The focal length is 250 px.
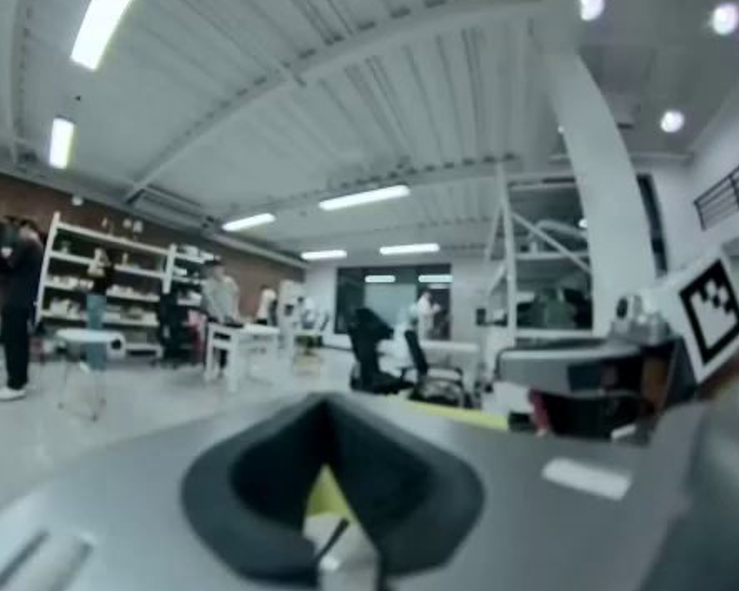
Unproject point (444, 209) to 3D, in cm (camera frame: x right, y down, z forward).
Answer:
(131.4, -144.1, 413.5)

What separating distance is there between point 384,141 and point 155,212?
3.99 m

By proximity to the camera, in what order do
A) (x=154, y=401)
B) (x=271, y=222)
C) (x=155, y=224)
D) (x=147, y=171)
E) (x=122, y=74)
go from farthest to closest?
(x=271, y=222) > (x=155, y=224) > (x=147, y=171) > (x=154, y=401) > (x=122, y=74)

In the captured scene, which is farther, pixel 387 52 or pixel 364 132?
pixel 364 132

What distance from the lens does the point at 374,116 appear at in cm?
201.1

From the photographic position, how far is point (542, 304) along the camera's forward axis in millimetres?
1365

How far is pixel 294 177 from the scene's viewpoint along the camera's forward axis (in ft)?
10.35

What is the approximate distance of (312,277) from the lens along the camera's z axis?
668.3 cm

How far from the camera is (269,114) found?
1904 mm

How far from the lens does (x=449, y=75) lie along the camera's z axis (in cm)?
154.8

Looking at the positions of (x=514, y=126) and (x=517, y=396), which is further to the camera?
(x=514, y=126)

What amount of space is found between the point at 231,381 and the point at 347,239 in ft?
12.96

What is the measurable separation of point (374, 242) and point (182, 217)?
3885mm

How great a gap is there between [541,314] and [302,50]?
7.717 feet

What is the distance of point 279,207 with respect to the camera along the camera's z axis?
3821 mm

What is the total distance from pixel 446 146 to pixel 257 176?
2502 millimetres

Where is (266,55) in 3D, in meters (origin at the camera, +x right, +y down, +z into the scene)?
(-0.596, -1.530, 1.088)

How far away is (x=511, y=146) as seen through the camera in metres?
2.35

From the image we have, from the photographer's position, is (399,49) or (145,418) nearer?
(399,49)

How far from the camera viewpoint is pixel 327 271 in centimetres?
661.3

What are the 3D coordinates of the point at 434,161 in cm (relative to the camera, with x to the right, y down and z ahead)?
(82.5, -158.3, 276.6)

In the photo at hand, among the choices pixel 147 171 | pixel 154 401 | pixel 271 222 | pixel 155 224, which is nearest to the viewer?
pixel 154 401

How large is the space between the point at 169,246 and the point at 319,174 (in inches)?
127.19
